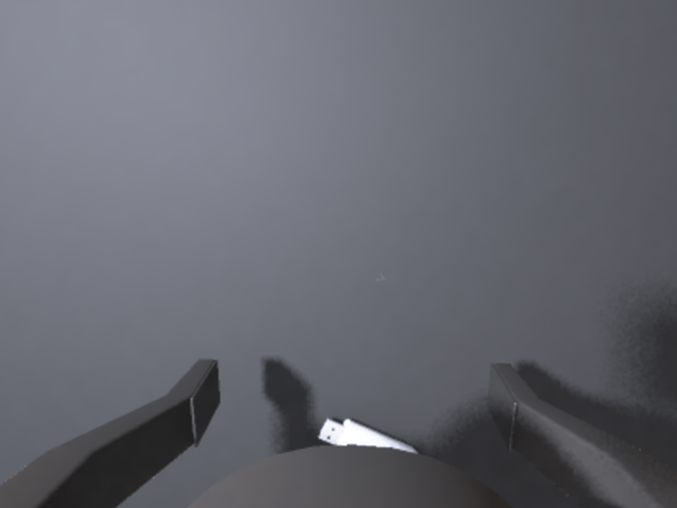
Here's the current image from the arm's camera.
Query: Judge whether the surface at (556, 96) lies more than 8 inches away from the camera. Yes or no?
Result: No.
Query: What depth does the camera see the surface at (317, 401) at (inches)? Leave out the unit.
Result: 6.6
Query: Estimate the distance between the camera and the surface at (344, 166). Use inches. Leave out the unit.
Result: 5.9
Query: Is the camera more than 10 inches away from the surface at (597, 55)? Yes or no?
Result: No.
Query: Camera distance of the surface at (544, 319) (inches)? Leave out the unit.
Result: 6.3
